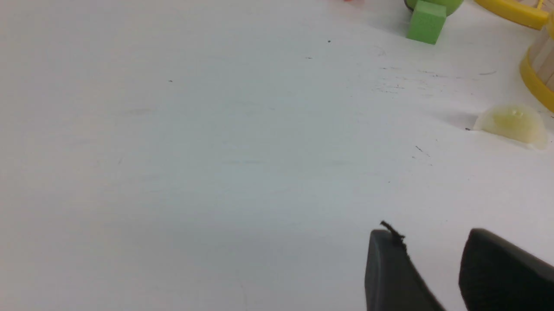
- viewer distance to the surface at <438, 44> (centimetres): 46.8
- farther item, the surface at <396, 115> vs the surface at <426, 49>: surface at <426, 49>
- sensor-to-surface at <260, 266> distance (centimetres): 23.1
